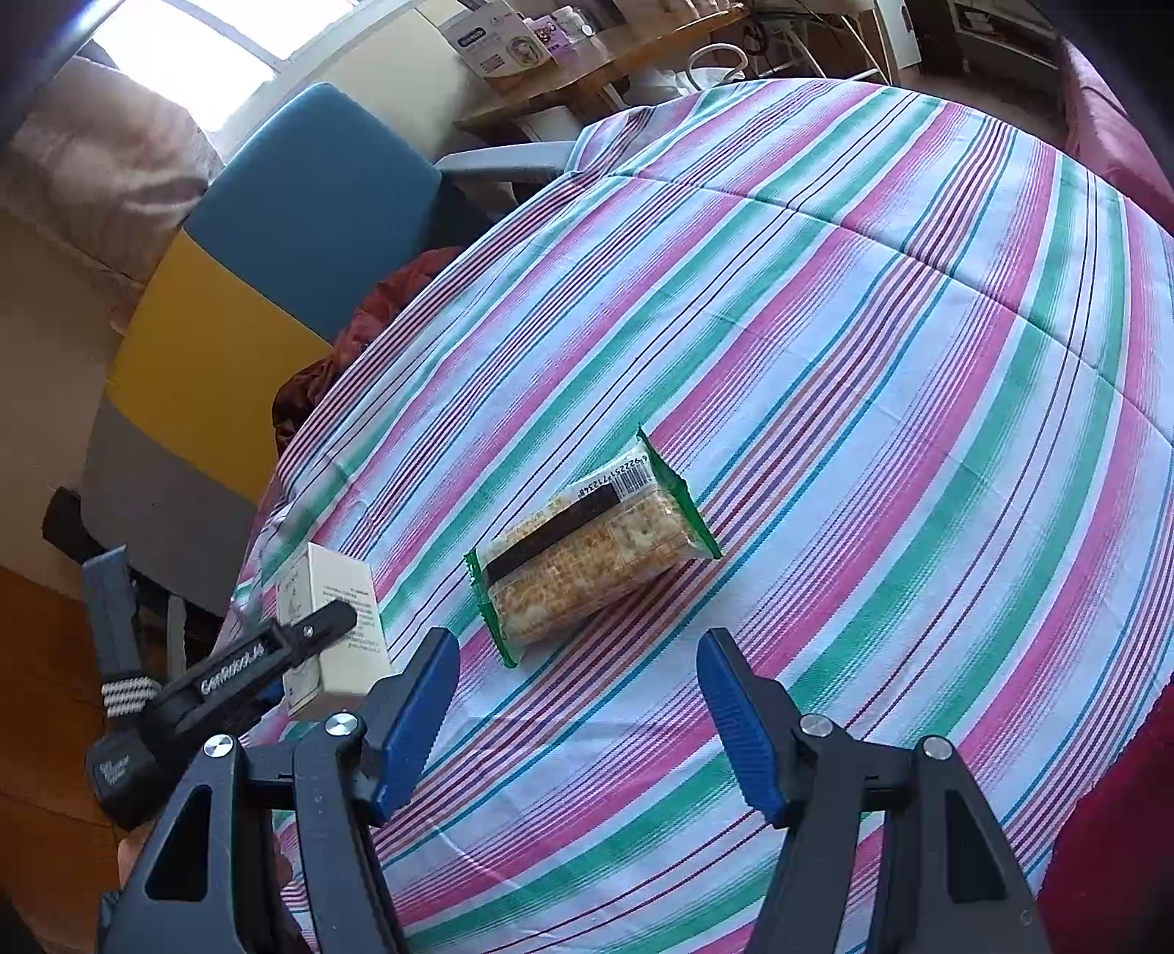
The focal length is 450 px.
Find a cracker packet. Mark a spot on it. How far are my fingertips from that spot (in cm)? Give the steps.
Where the fingertips would meet: at (581, 636), depth ≈ 12.9 cm
Cracker packet: at (591, 553), depth ≈ 17.1 cm
Ahead = object depth - fingertip depth = 17.1 - 12.9 = 4.2 cm
Right of the fingertips ≈ 0.4 cm
Down from the fingertips ≈ -2.1 cm
Distance = √(ahead² + right² + down²) = √(4.2² + 0.4² + (-2.1)²) = 4.7 cm
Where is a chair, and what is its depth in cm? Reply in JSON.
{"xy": [308, 197], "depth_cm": 54.3}
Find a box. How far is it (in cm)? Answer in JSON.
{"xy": [354, 662], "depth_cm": 21.5}
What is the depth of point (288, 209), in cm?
53.8
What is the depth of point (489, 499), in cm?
24.4
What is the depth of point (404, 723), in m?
0.08
